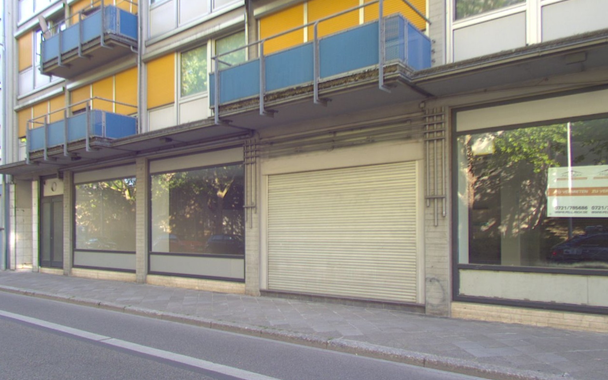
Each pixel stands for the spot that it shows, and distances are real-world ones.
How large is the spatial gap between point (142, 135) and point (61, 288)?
15.1 ft

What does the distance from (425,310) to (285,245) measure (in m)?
3.12

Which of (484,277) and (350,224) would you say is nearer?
(484,277)

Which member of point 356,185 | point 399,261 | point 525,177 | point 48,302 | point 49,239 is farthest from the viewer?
point 49,239

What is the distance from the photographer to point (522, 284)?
763cm

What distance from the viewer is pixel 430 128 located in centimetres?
843

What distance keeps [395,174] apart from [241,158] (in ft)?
12.1

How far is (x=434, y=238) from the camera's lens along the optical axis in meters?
8.29

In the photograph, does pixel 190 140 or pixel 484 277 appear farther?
pixel 190 140

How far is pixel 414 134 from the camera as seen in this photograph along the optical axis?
28.4ft

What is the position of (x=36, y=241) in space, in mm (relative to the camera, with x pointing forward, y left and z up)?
(15898, 9504, -1747)

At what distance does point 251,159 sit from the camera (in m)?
10.5

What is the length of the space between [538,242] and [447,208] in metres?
7.75

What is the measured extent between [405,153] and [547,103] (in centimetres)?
216

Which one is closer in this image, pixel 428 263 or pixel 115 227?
pixel 428 263

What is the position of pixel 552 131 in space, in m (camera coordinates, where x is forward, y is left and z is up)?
(8.27, -3.85, 0.87)

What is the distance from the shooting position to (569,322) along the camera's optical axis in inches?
285

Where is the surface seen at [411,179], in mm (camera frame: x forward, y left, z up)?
(8690, -1836, 164)

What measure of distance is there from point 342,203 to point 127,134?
6576 mm

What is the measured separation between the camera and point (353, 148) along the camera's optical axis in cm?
932

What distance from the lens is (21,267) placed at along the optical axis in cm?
1703

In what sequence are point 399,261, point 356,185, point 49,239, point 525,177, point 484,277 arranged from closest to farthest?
point 484,277
point 399,261
point 356,185
point 525,177
point 49,239

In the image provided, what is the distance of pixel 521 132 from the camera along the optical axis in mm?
8269
